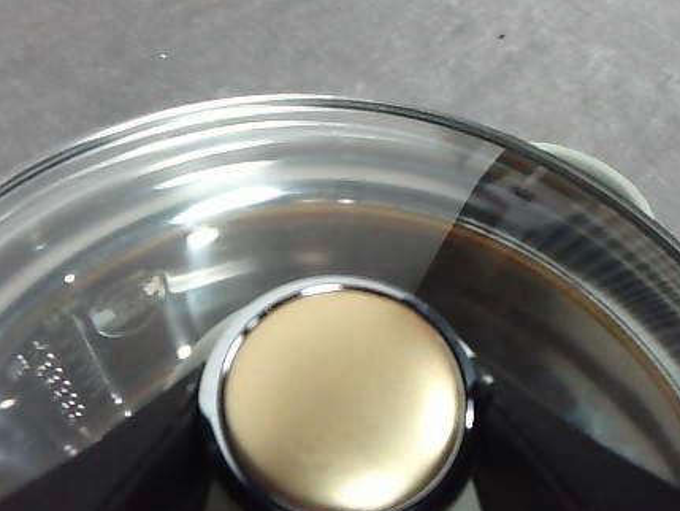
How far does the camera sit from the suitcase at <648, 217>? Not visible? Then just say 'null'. null
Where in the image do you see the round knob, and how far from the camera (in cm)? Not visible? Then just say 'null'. <344, 383>, 10.9 cm
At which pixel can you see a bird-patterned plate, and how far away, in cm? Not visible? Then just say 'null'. null
